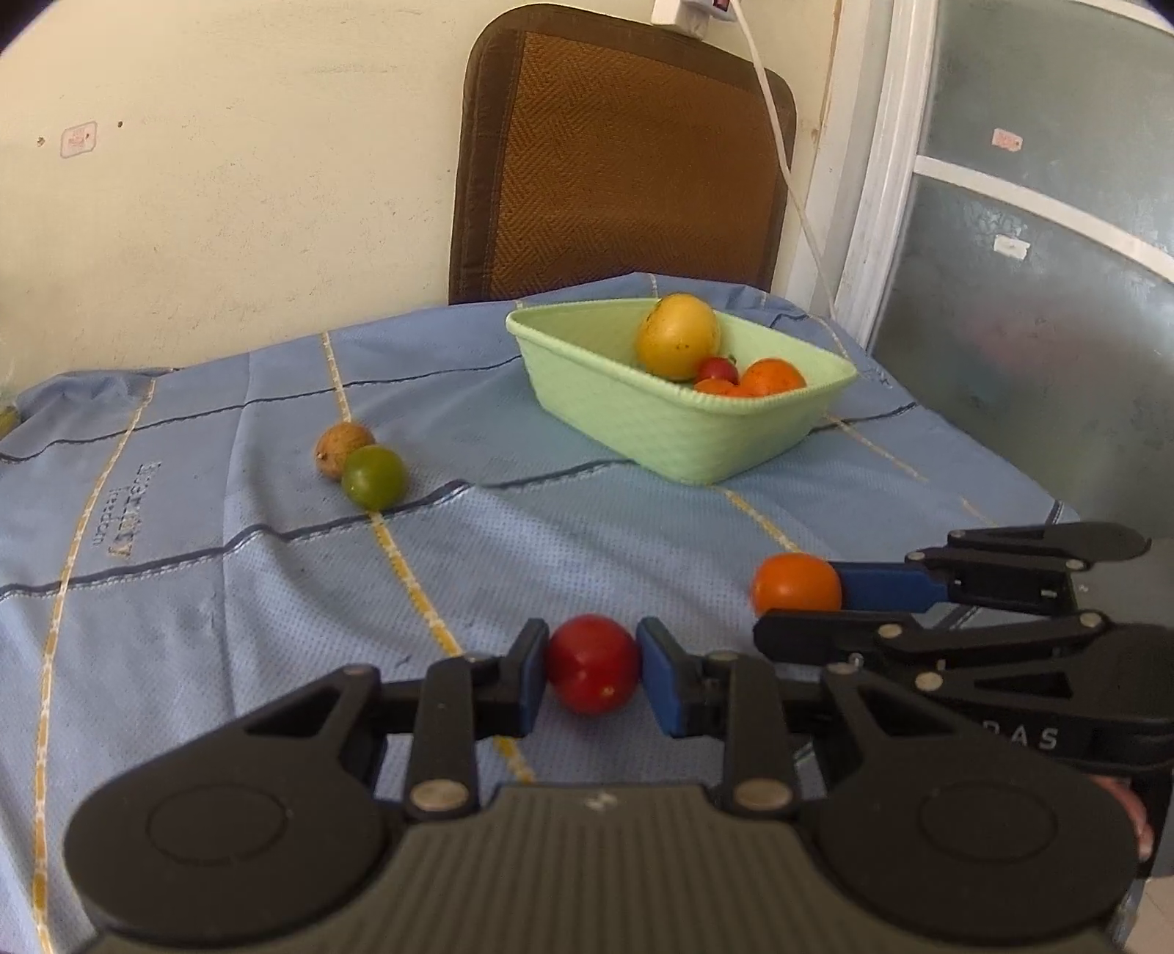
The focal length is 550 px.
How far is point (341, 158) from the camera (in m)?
0.32
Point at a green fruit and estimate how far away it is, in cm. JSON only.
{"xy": [373, 472], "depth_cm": 20.8}
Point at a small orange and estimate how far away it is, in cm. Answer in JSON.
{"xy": [772, 376], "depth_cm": 28.8}
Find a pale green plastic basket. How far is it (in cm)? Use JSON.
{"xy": [585, 372], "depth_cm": 26.0}
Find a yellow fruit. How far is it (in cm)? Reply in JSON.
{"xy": [679, 332], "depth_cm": 34.1}
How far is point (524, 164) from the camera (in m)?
0.38
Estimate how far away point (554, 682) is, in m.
0.14
